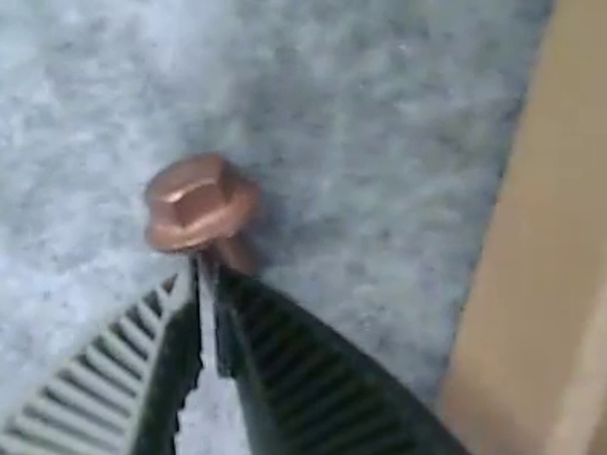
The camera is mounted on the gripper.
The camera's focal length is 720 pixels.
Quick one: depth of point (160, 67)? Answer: 11.8 cm
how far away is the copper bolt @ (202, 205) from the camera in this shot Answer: 10.9 cm
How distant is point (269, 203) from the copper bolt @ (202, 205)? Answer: 2.2 cm
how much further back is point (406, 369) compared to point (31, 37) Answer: 3.0 cm
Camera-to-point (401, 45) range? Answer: 12.1 cm
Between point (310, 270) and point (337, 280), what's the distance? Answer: 0.6 cm
